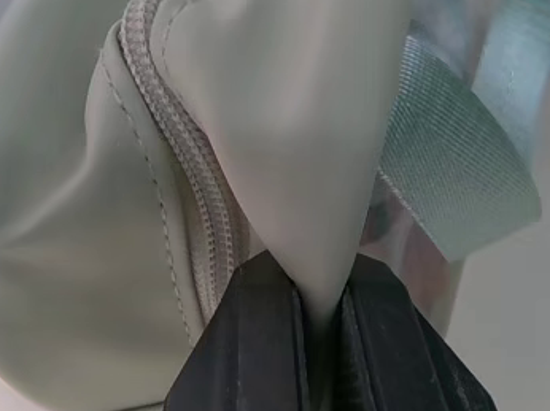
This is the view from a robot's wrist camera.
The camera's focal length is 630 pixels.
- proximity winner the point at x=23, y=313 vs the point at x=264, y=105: The point at x=264, y=105.
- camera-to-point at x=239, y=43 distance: 0.087 meters.
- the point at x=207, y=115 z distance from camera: 0.085 meters.
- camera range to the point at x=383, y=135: 0.081 meters.
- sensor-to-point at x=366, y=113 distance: 0.079 meters.
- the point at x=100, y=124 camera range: 0.095 meters.
